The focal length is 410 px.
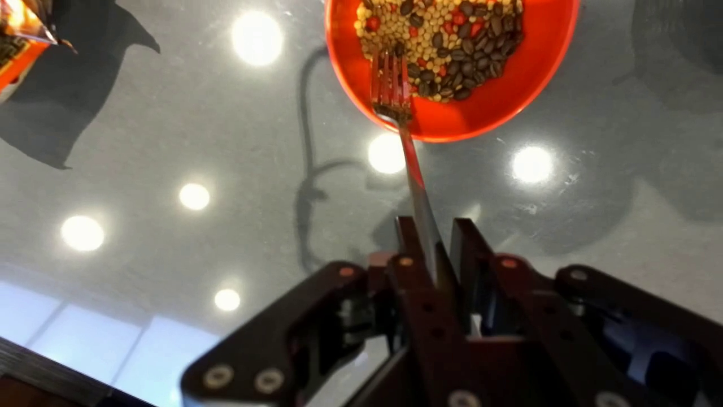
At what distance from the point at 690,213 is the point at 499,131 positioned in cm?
19.1

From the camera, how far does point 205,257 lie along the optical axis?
365 mm

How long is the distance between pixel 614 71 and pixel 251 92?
261 mm

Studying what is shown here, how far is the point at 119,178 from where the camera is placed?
1.076ft

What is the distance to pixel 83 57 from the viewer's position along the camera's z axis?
0.284 m

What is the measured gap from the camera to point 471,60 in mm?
273

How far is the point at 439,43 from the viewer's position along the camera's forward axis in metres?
0.265

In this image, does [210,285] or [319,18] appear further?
[210,285]

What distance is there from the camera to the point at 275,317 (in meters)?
0.099

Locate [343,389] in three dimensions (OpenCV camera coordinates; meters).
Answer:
(-0.020, 0.199, 0.444)

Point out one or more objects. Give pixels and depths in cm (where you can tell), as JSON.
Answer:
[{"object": "small red bowl", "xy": [479, 116], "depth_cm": 27.0}, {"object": "dry mix", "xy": [452, 63], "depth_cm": 27.3}, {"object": "metal fork", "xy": [414, 170]}]

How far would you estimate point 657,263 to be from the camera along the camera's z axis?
37.9 cm

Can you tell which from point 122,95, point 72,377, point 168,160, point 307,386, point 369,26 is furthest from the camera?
point 72,377

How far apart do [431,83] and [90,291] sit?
0.351 m

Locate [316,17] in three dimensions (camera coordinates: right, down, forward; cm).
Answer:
(-3.0, -12.3, 27.5)

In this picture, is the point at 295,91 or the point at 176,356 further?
the point at 176,356

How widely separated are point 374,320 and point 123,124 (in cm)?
27.4

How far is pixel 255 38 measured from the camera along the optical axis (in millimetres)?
281
